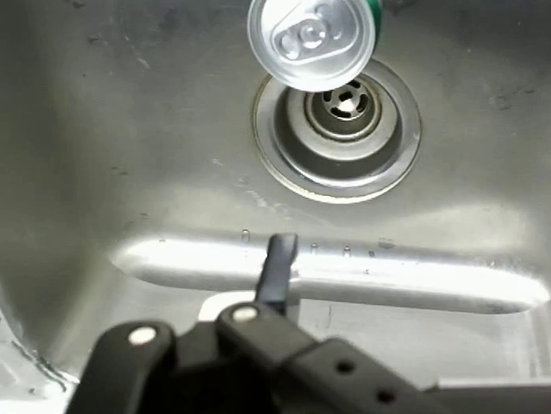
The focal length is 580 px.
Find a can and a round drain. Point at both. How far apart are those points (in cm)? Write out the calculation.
Can: at (313, 10), depth ≈ 23.7 cm
Round drain: at (338, 136), depth ≈ 42.0 cm
Offset in the image plane ≈ 3.6 cm
Depth offset = 42.0 - 23.7 = 18.3 cm
Total distance = √(offset in the image plane² + depth offset²) = √(3.6² + 18.3²) = 18.7 cm
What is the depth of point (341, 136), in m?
0.420
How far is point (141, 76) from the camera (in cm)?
37.8
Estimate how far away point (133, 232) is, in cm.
44.1
